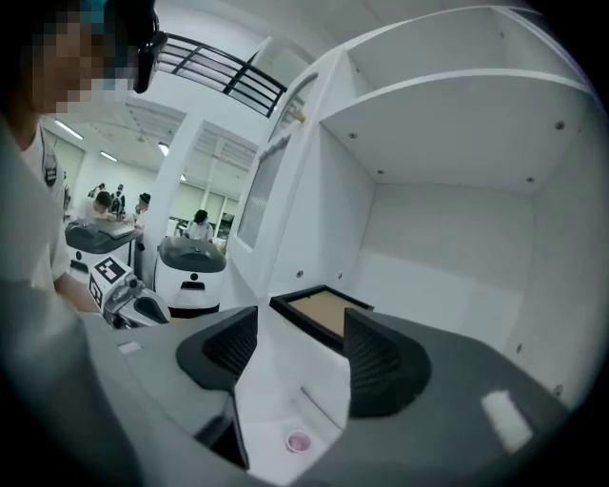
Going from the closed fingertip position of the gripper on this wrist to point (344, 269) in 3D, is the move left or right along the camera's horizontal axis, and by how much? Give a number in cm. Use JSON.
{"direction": "right", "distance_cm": 11.7}

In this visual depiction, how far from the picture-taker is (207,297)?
0.934m

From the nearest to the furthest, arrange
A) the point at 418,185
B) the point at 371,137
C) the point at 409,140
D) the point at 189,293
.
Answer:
the point at 409,140 → the point at 371,137 → the point at 418,185 → the point at 189,293

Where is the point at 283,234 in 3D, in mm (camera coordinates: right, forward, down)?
(-31, 226, -8)

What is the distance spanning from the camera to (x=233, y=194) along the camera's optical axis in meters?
4.546

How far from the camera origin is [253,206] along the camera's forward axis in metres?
0.363

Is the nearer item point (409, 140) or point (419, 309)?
point (409, 140)

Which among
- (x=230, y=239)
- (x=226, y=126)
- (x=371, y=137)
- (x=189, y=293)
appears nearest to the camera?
(x=371, y=137)

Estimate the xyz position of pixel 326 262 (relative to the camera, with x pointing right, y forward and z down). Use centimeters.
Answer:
(5.3, 30.8, 4.9)

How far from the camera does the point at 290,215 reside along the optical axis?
0.747ft

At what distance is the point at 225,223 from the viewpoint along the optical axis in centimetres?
473.2

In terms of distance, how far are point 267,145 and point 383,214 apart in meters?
0.385

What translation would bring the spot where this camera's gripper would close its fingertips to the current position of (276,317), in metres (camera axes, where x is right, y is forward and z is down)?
(-0.039, 0.127, 0.084)

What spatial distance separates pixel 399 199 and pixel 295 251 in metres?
0.306

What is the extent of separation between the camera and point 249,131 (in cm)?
161.4

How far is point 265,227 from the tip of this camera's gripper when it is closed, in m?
0.165

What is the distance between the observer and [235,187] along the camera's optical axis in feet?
13.603

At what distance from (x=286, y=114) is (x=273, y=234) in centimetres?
40.2

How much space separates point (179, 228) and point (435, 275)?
6.061 m

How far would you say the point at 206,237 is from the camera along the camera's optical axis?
224.4 cm

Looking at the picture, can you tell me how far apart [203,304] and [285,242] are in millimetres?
1095

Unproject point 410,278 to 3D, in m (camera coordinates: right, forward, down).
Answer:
(0.242, 0.273, 0.086)

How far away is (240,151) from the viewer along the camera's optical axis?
2.015m

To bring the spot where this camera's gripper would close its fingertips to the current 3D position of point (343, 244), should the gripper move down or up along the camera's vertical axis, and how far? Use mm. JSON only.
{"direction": "up", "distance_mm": 41}

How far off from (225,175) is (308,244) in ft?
13.734

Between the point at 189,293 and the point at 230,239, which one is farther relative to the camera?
the point at 189,293
